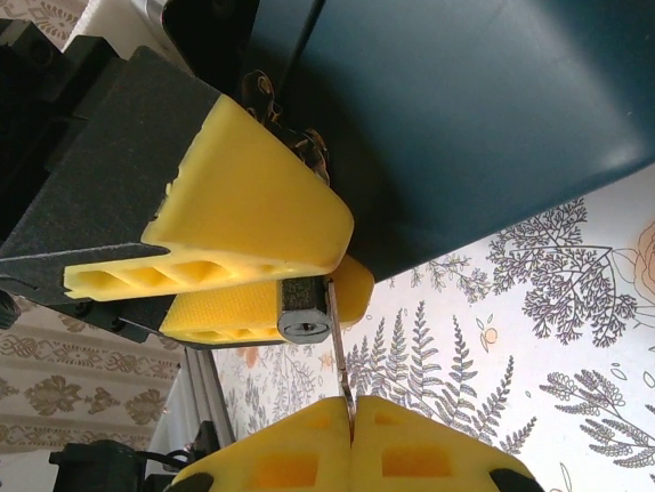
Query: Pixel column 507, row 434 and pixel column 512, row 459: which of them is farther from the lens? Reply in plain English.
Result: Looks like pixel column 507, row 434.
Query: Pixel column 435, row 362 closer than pixel column 630, row 225? Write 1 for yes and 0 for no.
Result: 0
Query: Estimate depth: pixel column 596, row 218. Use mm. Reply in plain English.
Result: It's about 184 mm away.
Query: When you look at this picture and think about how far things are from the camera, which would you say is nearer, pixel column 283, row 456 or pixel column 555, row 448? Reply in plain English.
Result: Pixel column 283, row 456, I think.
